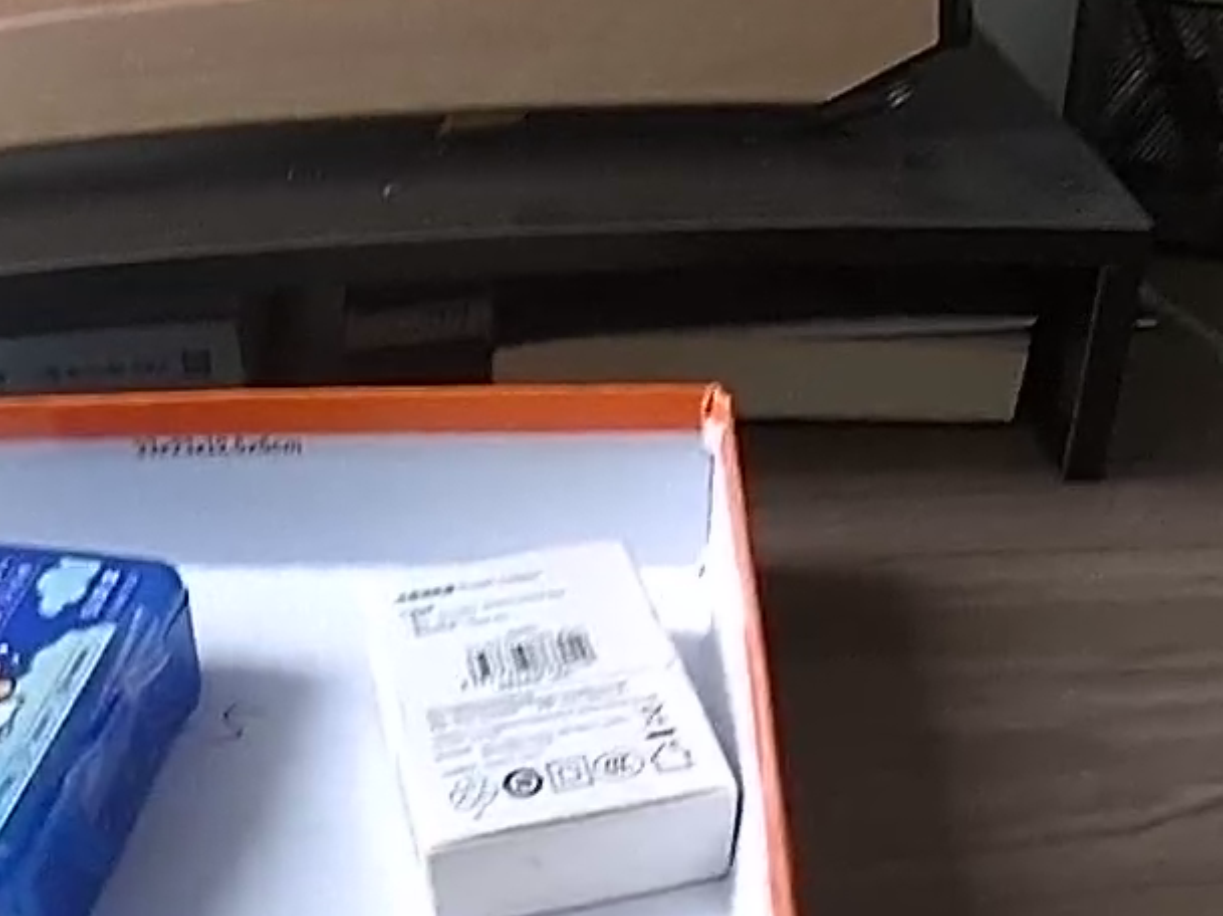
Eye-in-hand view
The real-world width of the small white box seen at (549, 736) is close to 6 centimeters.
